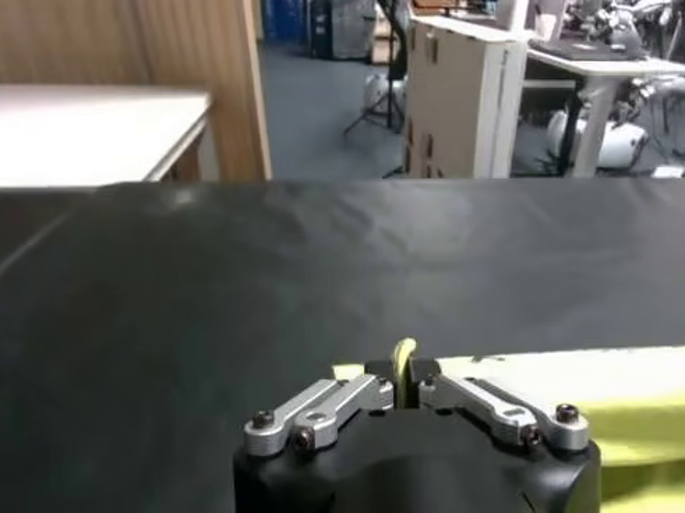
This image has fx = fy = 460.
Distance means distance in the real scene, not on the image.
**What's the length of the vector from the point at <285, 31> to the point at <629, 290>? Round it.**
Roughly 740cm.

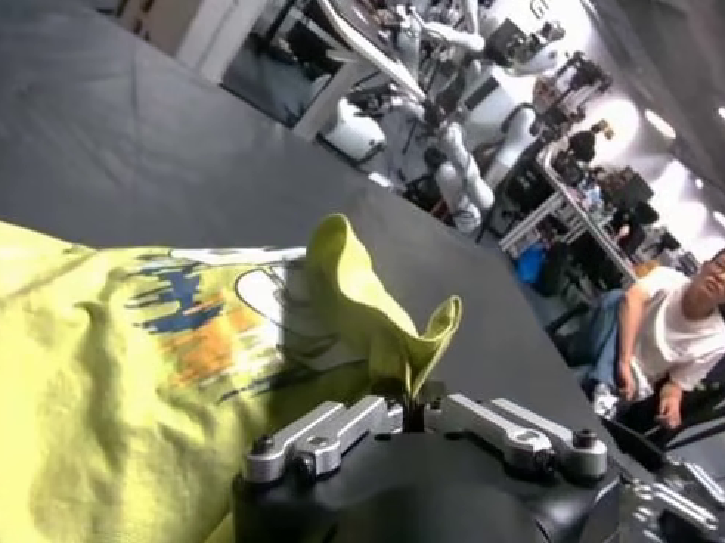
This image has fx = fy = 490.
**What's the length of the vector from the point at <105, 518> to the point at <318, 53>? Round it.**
Roughly 397cm.

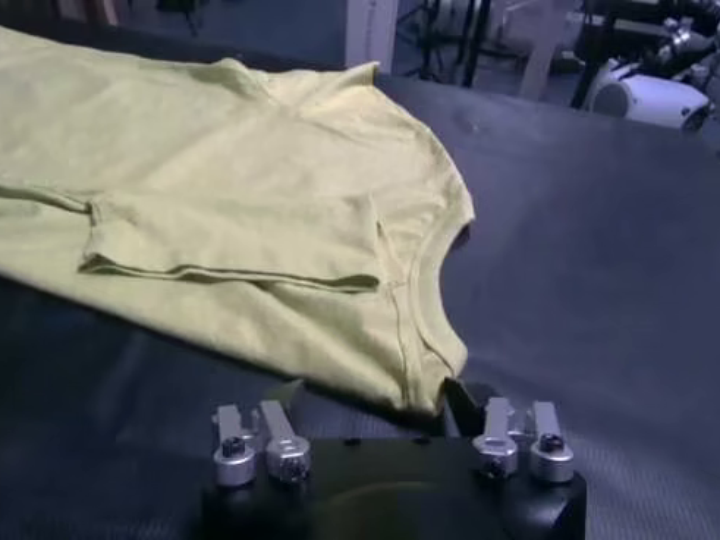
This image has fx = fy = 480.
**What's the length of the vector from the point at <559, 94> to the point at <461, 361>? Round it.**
Roughly 303cm.

